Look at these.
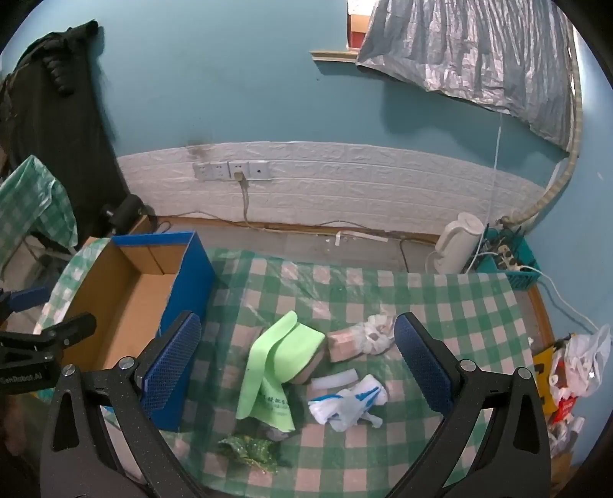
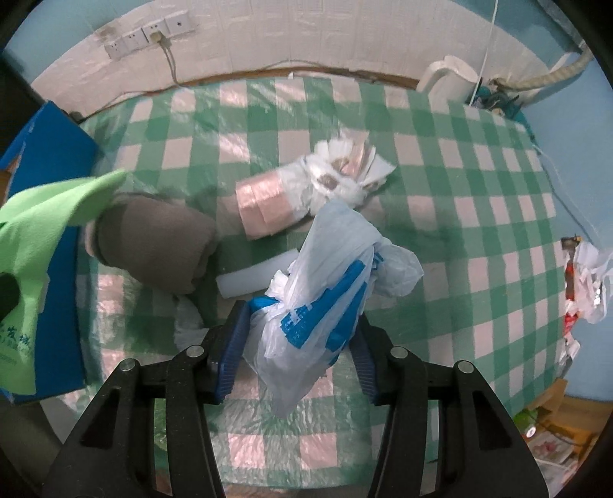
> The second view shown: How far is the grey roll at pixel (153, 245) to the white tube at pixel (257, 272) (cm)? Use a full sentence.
As the crow flies, the grey roll at pixel (153, 245) to the white tube at pixel (257, 272) is 8.2 cm.
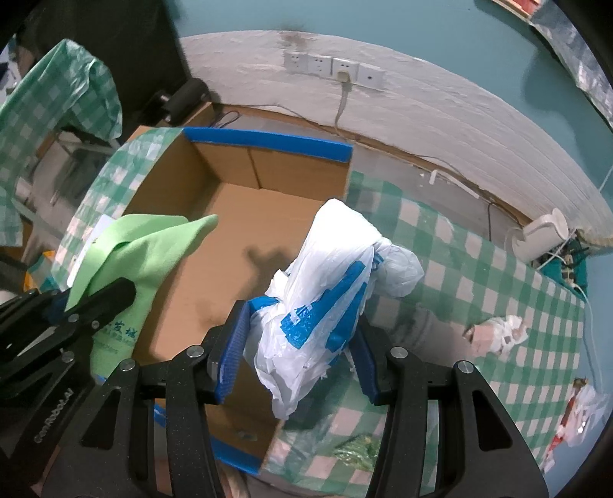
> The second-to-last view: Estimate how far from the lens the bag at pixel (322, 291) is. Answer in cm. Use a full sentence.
The z-distance from the camera to the bag at pixel (322, 291) is 8.2 cm.
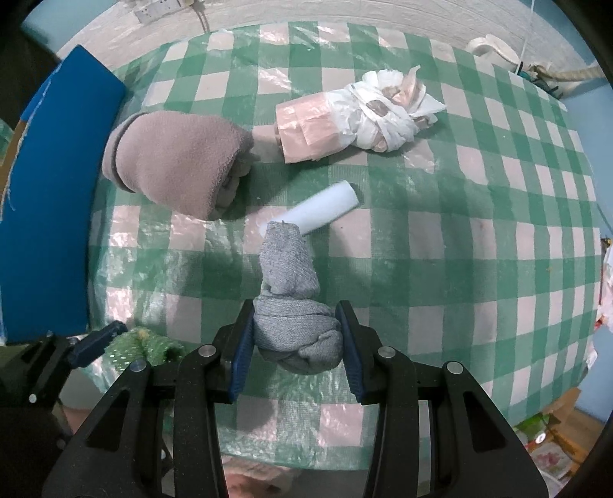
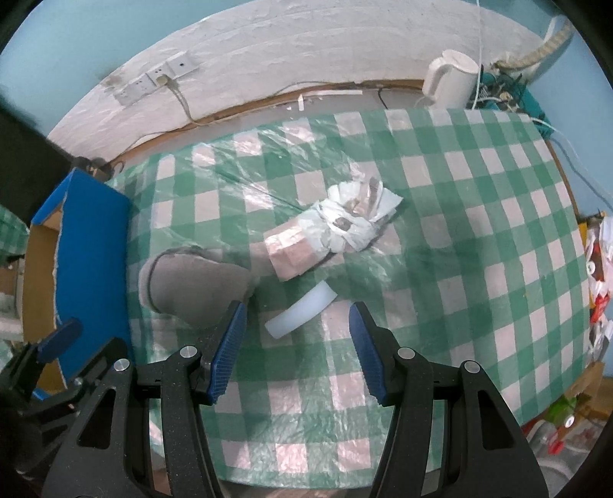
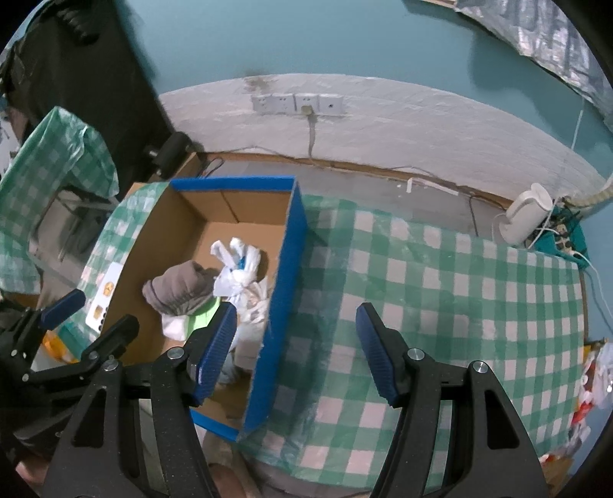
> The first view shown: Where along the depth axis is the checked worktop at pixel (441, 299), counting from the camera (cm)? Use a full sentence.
The distance from the camera to the checked worktop at pixel (441, 299) is 37.9 cm.
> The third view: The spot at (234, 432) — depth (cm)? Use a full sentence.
From the lens, the spot at (234, 432) is about 16.6 cm away.
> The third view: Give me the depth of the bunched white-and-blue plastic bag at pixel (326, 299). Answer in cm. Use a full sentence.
The camera's distance to the bunched white-and-blue plastic bag at pixel (326, 299) comes out to 8.2 cm.
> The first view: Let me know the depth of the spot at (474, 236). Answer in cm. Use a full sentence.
Relative to the camera, the spot at (474, 236) sits at a depth of 66.9 cm.
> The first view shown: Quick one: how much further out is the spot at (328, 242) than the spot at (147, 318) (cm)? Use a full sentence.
The difference in camera distance, the spot at (328, 242) minus the spot at (147, 318), is 63.5 cm.
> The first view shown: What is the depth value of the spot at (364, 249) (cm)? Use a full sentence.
The spot at (364, 249) lies at roughly 97.0 cm from the camera.
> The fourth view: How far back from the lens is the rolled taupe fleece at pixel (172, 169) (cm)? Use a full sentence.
The rolled taupe fleece at pixel (172, 169) lies at roughly 11.0 cm from the camera.
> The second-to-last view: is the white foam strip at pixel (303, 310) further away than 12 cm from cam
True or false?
true
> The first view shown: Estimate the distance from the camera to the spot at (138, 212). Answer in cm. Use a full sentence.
The camera sees the spot at (138, 212) at a depth of 100.7 cm.
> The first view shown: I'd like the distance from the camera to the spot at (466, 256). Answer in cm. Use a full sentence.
In camera coordinates, the spot at (466, 256) has a depth of 74.4 cm.
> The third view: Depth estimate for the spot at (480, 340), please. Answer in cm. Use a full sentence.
The image puts the spot at (480, 340) at a depth of 21.8 cm.
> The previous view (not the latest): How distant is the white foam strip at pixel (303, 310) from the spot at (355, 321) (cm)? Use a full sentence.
The direct distance between the spot at (355, 321) and the white foam strip at pixel (303, 310) works out to 10.4 cm.
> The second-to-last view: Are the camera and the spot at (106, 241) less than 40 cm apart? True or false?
true
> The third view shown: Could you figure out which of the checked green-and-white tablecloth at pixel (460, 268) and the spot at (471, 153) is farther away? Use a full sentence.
From the camera's viewpoint, the farther of the checked green-and-white tablecloth at pixel (460, 268) and the spot at (471, 153) is the spot at (471, 153).
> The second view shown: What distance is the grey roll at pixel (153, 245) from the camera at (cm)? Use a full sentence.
Judging by eye, the grey roll at pixel (153, 245) is 12.6 cm from the camera.
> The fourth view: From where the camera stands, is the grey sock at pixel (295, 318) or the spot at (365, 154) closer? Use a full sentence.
In the depth comparison of the grey sock at pixel (295, 318) and the spot at (365, 154), the closer one is the grey sock at pixel (295, 318).
